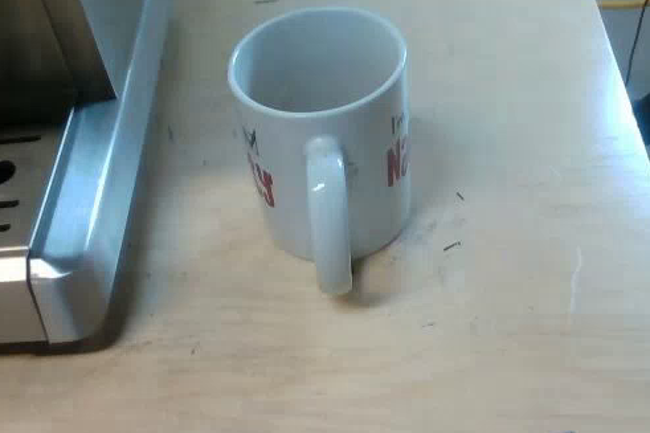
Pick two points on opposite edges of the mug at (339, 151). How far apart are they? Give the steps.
Physical size: about 7.7 cm
Opposite edges: (246, 154), (407, 149)
Apparent size = sqrt((407 - 246)^2 + (154 - 149)^2) = 161 px
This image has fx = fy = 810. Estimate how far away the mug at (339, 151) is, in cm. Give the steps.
Depth = focal length * physical size / apparent size = 810 * 7.7 / 161 = 38.7 cm
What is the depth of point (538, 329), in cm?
37.9
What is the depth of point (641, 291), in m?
0.39
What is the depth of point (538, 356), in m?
0.37
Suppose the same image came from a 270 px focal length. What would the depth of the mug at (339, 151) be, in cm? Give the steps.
Depth = focal length * physical size / apparent size = 270 * 7.7 / 161 = 12.9 cm
